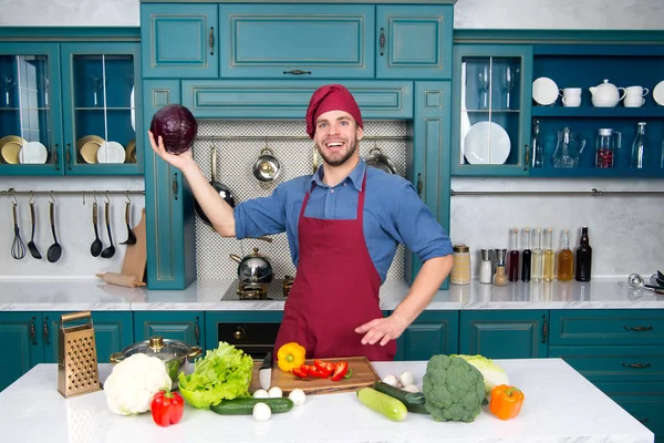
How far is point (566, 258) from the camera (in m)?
3.896
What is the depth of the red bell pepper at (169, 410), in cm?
156.7
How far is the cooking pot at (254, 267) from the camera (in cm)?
351.2
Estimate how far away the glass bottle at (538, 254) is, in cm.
389.1
